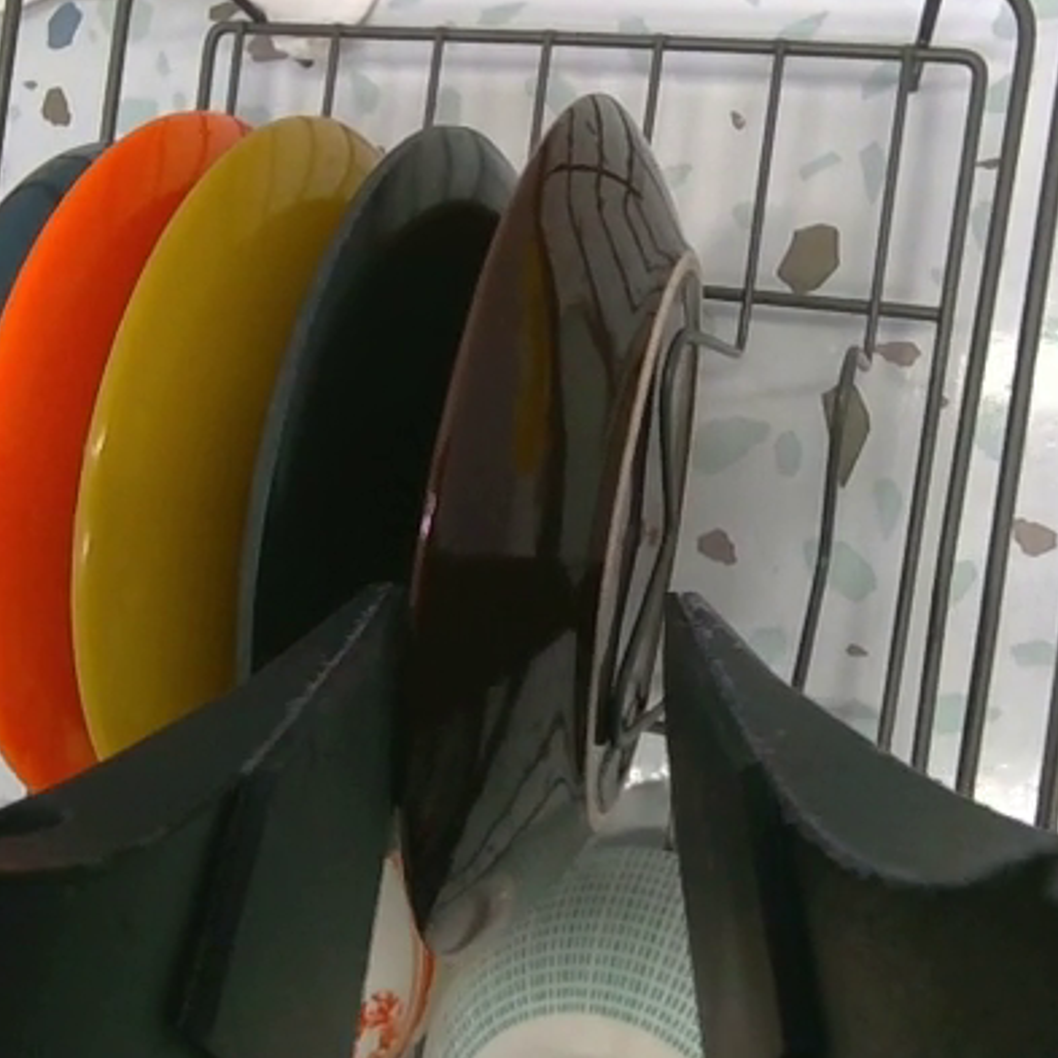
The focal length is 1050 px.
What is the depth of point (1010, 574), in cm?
25.9
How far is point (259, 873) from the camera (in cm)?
7.5
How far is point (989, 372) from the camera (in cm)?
26.1
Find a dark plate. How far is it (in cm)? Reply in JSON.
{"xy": [537, 563], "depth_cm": 14.3}
